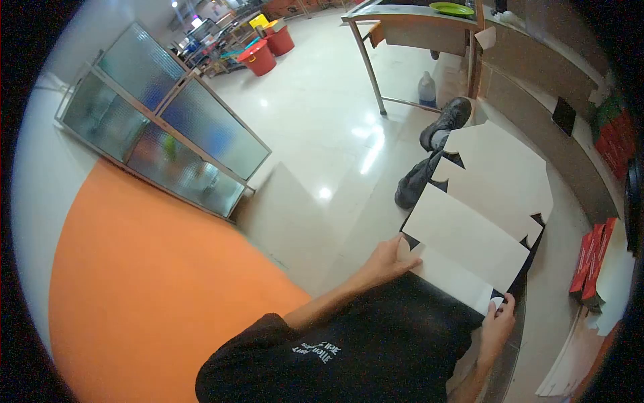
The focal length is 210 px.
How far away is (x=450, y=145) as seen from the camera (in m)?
0.335

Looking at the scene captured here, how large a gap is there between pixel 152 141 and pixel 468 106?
1521 mm

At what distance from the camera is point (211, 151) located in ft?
3.912

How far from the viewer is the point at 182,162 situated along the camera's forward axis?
1023 mm

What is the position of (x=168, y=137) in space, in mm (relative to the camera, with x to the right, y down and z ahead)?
(-919, -393, 884)

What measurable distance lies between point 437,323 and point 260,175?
1.580 meters

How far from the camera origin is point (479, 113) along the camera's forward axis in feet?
1.663

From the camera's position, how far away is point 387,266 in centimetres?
34.5

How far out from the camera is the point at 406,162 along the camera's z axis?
88.7cm

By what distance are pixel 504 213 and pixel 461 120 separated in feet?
1.354

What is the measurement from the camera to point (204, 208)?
4.158 feet

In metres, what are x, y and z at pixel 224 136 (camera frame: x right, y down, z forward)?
(-0.690, -0.461, 1.210)

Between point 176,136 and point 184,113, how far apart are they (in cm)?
14.5

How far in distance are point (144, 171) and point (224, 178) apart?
612 mm

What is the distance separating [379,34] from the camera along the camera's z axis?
0.892 metres

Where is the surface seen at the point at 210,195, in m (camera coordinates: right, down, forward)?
(-0.827, -0.067, 1.295)

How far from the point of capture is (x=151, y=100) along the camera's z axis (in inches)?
28.10
